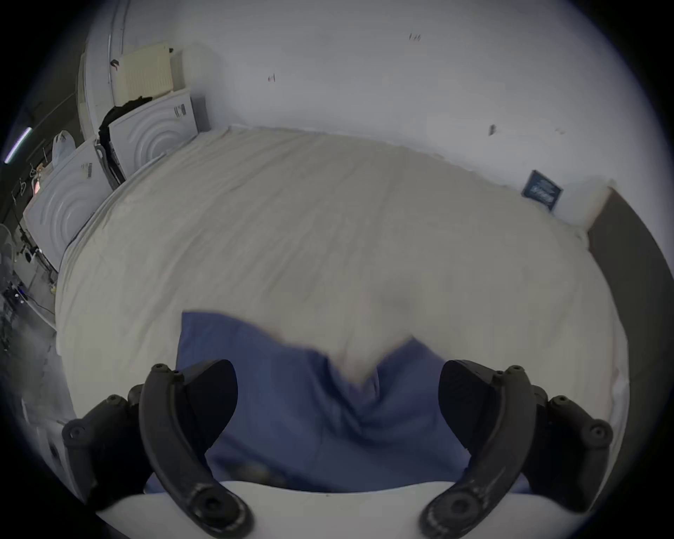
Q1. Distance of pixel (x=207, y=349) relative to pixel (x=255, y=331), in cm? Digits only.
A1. 5.9

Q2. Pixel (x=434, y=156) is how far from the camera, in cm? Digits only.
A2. 59.4

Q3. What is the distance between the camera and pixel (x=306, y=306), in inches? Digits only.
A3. 8.2

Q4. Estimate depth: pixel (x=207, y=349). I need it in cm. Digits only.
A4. 17.1

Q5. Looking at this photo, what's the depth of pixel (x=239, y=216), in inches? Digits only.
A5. 11.7

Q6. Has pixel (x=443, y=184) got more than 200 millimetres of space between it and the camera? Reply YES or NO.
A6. YES

